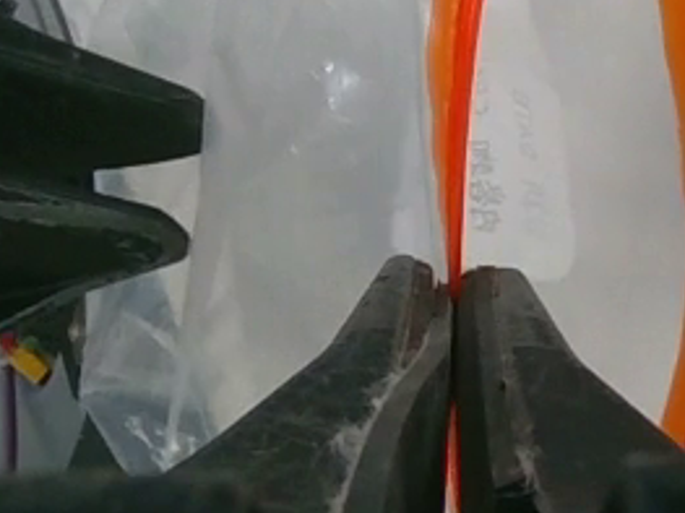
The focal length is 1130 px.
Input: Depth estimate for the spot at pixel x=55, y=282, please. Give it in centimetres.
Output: 25.8
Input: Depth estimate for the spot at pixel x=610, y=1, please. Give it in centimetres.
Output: 24.2
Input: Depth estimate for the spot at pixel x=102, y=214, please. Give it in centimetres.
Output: 24.3
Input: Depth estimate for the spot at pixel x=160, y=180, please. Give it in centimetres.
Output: 30.9
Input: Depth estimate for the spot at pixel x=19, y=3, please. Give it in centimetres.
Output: 64.7
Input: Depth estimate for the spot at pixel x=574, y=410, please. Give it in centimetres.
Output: 9.7
